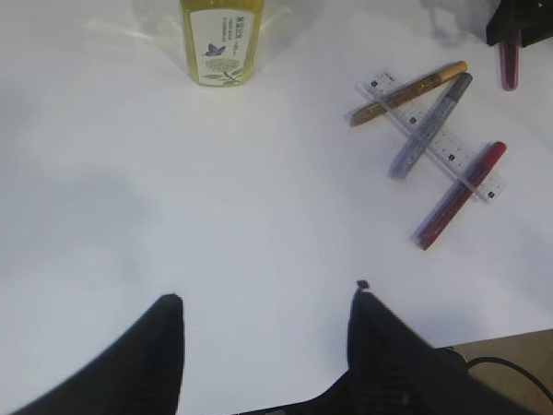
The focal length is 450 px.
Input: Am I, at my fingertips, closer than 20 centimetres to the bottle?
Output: No
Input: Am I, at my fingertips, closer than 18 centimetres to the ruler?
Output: No
